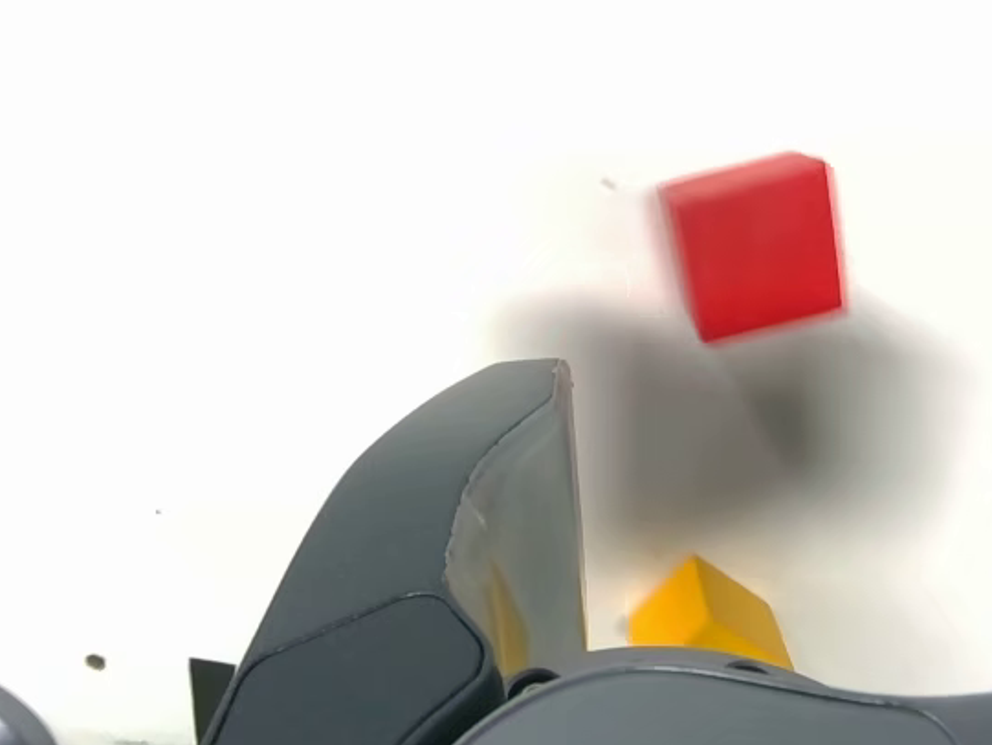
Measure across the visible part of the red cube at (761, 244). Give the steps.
Physical size ~ 3.9 cm
Edge pixels: (678, 265), (833, 226)
Size in pixels = sqrt((833 - 678)**2 + (265 - 226)**2) = 160 px
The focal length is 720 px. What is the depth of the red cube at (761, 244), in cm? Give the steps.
Depth = focal length * physical size / size in pixels = 720 * 3.9 / 160 = 17.6 cm
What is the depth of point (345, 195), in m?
0.220
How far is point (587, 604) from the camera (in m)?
0.281
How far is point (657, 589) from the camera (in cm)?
27.6
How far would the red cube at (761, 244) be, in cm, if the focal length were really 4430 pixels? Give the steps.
Depth = focal length * physical size / size in pixels = 4430 * 3.9 / 160 = 108.0 cm
